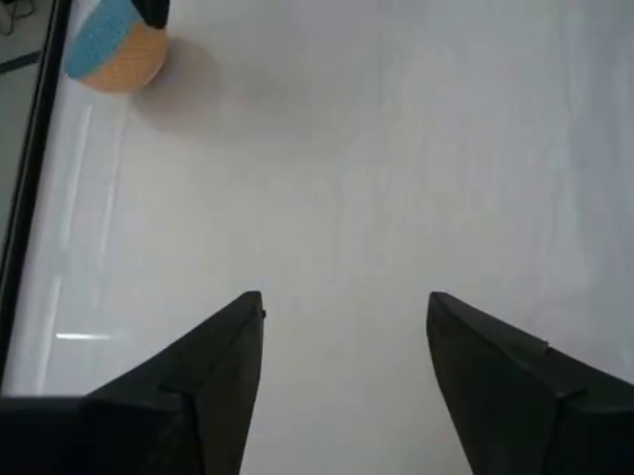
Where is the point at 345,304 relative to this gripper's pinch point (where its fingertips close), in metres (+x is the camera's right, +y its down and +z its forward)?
(0.013, 0.033, 0.234)

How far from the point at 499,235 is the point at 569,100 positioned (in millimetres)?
112

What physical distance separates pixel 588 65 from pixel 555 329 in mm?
194

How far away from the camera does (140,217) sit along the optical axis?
0.46 m

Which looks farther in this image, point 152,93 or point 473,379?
point 152,93

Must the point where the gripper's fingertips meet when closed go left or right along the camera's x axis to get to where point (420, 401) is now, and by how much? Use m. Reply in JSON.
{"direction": "right", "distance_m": 0.065}

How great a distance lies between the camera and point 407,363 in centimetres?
31.4

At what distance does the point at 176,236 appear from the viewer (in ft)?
1.41

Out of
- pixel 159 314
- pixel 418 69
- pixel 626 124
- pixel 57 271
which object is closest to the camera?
pixel 626 124

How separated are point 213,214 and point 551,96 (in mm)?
304

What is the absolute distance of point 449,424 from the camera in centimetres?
29.3

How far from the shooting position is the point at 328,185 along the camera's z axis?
0.37 m

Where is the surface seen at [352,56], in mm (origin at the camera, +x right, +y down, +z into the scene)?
(32, -168, 397)

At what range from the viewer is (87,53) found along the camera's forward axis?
1.458ft

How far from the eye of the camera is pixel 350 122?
38.0cm

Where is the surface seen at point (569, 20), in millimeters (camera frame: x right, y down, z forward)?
(193, -166, 326)

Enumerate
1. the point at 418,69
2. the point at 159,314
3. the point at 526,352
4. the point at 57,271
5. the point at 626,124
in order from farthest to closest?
1. the point at 57,271
2. the point at 159,314
3. the point at 418,69
4. the point at 626,124
5. the point at 526,352

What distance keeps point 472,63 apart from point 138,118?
36.3cm

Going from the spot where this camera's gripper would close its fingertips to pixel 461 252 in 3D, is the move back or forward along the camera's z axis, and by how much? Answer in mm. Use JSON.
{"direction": "forward", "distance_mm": 208}

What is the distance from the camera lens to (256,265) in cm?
38.4

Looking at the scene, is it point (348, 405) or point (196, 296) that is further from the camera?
point (196, 296)

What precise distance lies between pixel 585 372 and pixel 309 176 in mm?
330

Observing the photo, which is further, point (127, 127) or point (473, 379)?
point (127, 127)

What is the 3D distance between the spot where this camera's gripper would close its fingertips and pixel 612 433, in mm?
65

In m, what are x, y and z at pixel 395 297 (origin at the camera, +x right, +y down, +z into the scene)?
(0.060, 0.046, 0.328)

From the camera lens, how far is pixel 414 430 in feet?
0.99

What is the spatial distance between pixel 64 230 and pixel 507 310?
479mm
